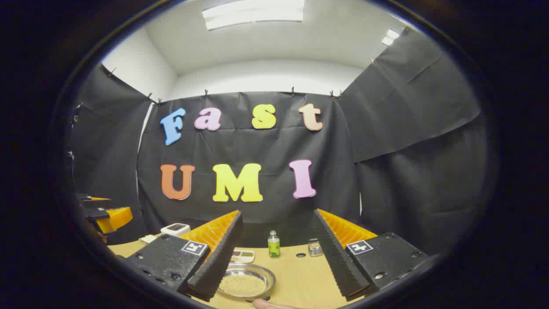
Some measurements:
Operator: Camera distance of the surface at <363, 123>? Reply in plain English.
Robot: I'd say 87.9 centimetres.
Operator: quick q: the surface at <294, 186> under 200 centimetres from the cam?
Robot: Yes
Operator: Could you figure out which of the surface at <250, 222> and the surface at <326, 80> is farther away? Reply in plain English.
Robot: The surface at <326, 80> is further.
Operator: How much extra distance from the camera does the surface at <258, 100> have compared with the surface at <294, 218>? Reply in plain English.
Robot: About 33.7 centimetres.
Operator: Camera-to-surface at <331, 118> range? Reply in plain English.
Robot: 113.1 centimetres, roughly.
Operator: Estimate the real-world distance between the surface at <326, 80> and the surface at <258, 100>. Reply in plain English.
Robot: It's about 176.0 centimetres.
